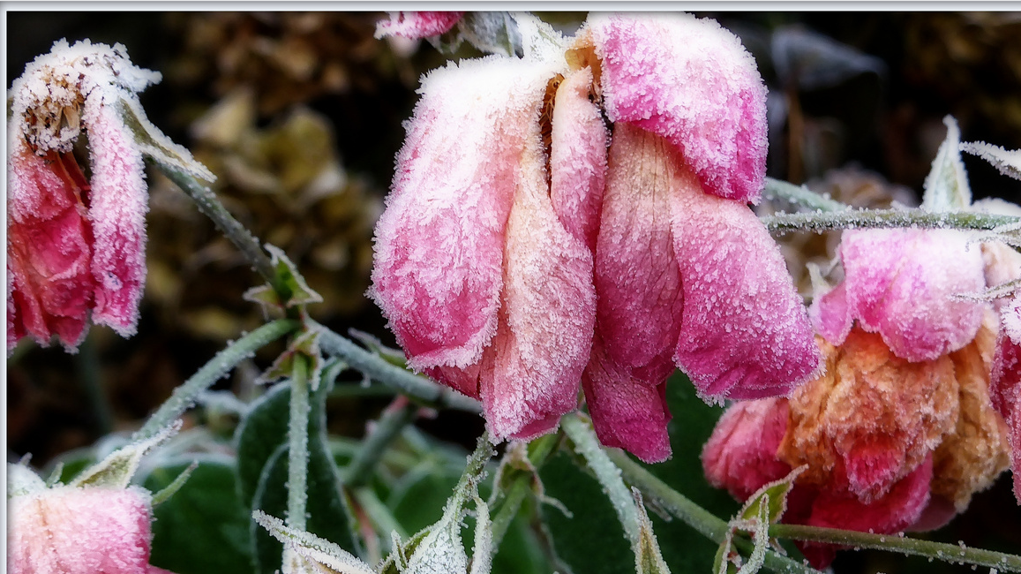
> Compute the depth of the wilted rose bloom seen at 590,230 in camera coordinates.
A. 24.7 centimetres
B. 49.9 centimetres
A. 24.7 centimetres
> Need the farther of the frost-covered pink rose seen at 685,233 and point 77,108 from the camera.
A. the frost-covered pink rose seen at 685,233
B. point 77,108
B. point 77,108
> Find the depth of point 510,330.
A. 9.1 centimetres
B. 14.9 centimetres
C. 24.2 centimetres
D. 5.6 centimetres
C. 24.2 centimetres
